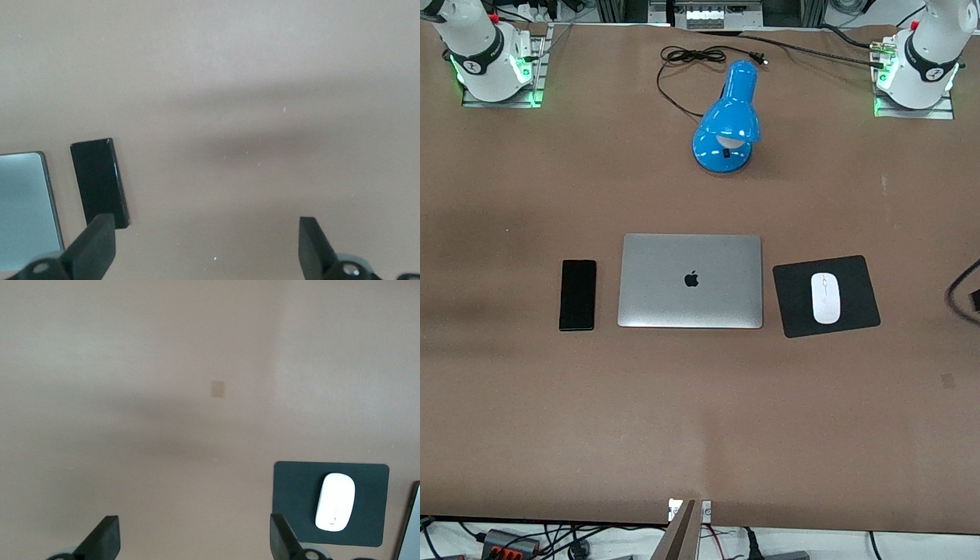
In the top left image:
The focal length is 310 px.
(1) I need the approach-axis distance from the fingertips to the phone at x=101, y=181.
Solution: 35.7 centimeters
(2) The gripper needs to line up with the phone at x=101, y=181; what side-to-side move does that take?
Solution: left 20.7 centimeters
